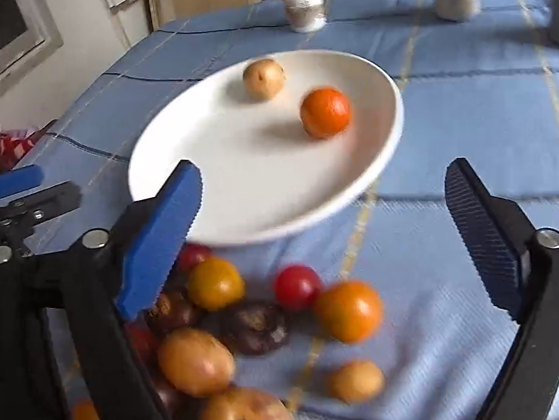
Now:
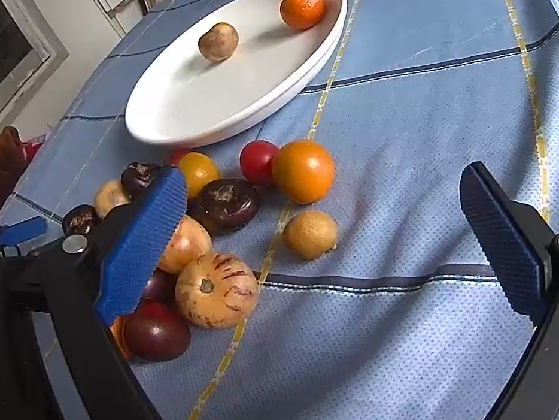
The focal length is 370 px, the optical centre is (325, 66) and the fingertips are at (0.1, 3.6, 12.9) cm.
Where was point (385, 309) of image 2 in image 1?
out of view
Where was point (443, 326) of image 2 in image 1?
out of view
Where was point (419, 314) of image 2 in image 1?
out of view
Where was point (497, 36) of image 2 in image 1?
[551, 174]
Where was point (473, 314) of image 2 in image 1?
out of view
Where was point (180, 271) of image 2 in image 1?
[205, 401]
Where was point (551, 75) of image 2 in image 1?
out of view
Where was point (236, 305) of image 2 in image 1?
out of view
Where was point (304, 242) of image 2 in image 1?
[352, 392]
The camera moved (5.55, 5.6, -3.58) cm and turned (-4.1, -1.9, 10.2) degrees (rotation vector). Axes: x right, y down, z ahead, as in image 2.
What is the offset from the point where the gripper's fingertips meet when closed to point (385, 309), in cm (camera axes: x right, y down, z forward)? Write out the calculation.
Match in image 1: out of view, so can't triangulate
Depth by eye ≈ 14.5 cm
Right of the camera ≈ 2.8 cm
Down from the camera ≈ 11.4 cm
Offset = (right, down, depth) - fingertips = (2.8, 11.4, 14.5) - (0.1, 3.6, 12.9) = (2.7, 7.8, 1.6) cm
If I closed now, would that point be between the fingertips? no
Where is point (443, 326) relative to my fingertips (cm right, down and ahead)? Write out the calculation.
Match in image 1: out of view, so can't triangulate
Depth by eye ≈ 12.3 cm
Right of the camera ≈ 5.1 cm
Down from the camera ≈ 11.1 cm
Offset = (right, down, depth) - fingertips = (5.1, 11.1, 12.3) - (0.1, 3.6, 12.9) = (5.0, 7.5, -0.6) cm
If I closed now, would that point be between the fingertips? no
